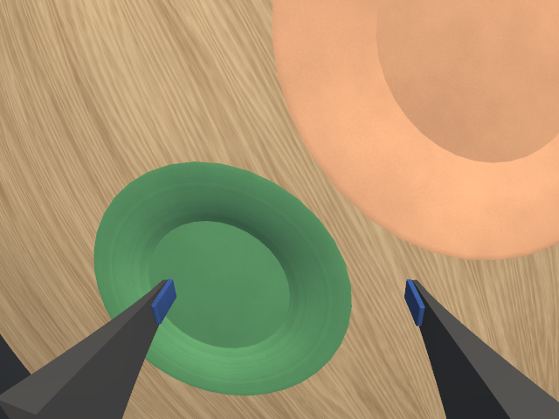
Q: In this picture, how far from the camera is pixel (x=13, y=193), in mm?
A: 201 millimeters
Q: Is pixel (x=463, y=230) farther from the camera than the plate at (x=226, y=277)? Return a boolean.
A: false
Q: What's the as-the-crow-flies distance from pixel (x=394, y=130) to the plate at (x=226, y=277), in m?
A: 0.117 meters
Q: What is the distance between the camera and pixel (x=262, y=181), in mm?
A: 159 millimeters
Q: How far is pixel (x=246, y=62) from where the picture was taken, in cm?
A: 15.7 centimeters
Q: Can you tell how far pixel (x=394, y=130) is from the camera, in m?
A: 0.151 meters
